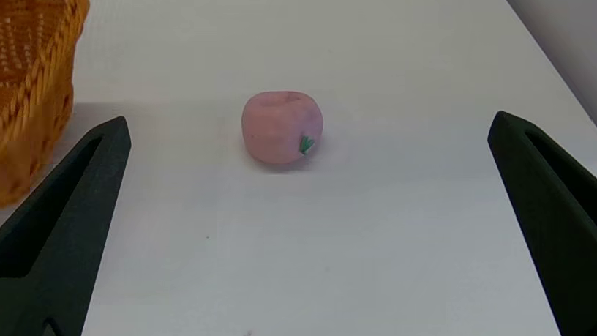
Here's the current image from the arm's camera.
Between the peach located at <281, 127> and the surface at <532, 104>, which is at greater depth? The surface at <532, 104>, I'd say.
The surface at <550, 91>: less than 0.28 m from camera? No.
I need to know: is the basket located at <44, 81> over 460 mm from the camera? No.
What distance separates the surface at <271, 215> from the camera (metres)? The depth is 0.357 m.
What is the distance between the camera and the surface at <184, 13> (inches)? 21.8 in from the camera.
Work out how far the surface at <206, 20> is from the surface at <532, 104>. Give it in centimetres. Approximately 35.8 cm.
